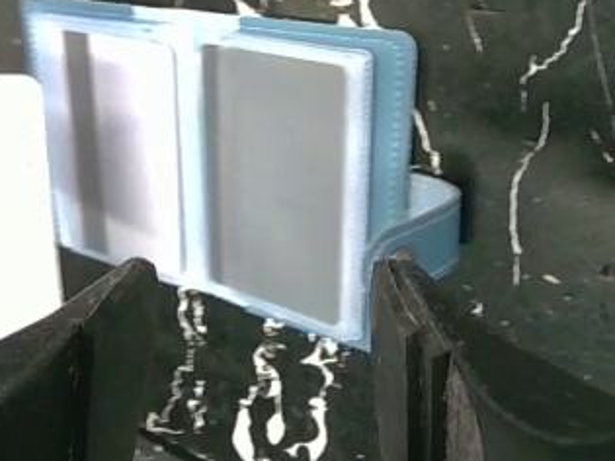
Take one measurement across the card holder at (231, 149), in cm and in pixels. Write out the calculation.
Real size: about 9.7 cm
Edge pixels: (222, 296), (251, 18)
Size in the image = sqrt((251 - 222)^2 + (296 - 18)^2) = 280 px
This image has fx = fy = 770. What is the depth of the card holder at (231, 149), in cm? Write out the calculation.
Depth = focal length * real size / size in the image = 770 * 9.7 / 280 = 26.7 cm
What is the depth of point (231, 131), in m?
0.244
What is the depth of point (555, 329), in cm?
21.8
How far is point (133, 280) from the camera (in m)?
0.131
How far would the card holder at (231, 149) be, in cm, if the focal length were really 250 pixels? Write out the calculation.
Depth = focal length * real size / size in the image = 250 * 9.7 / 280 = 8.7 cm
